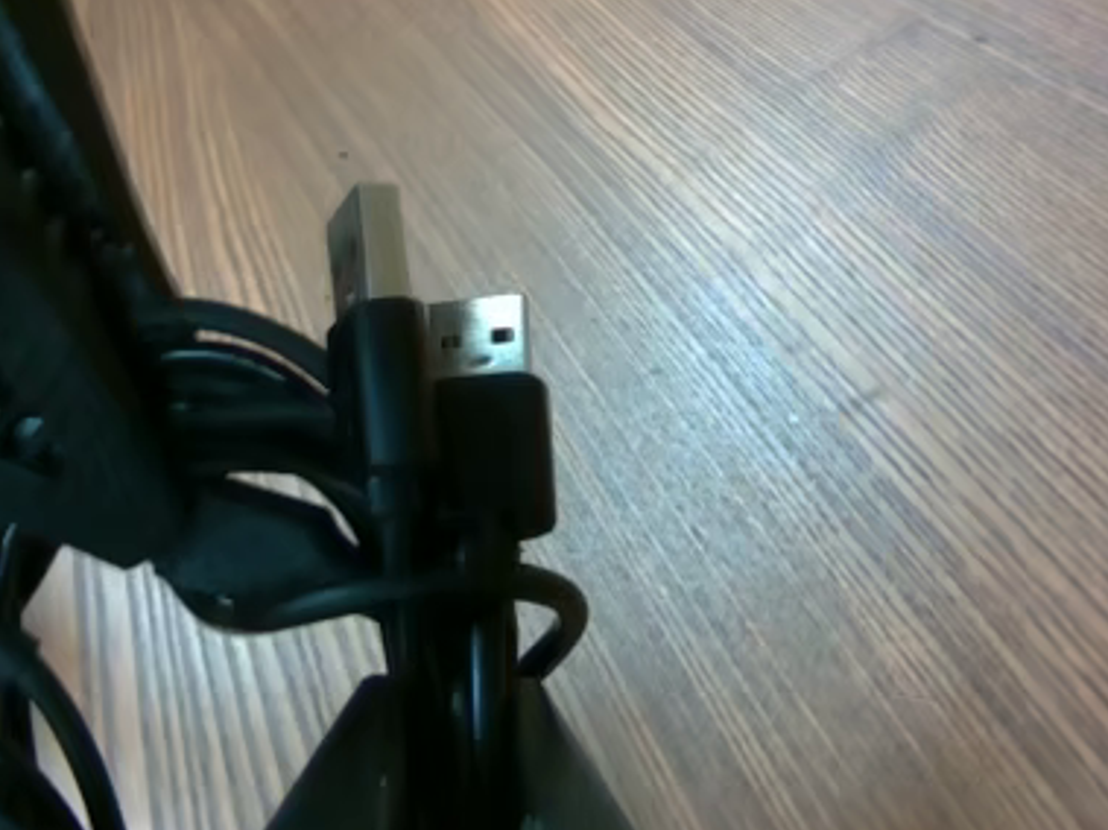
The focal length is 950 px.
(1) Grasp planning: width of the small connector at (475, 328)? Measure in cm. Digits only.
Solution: 1.1
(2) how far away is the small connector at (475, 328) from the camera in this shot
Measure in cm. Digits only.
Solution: 10.8
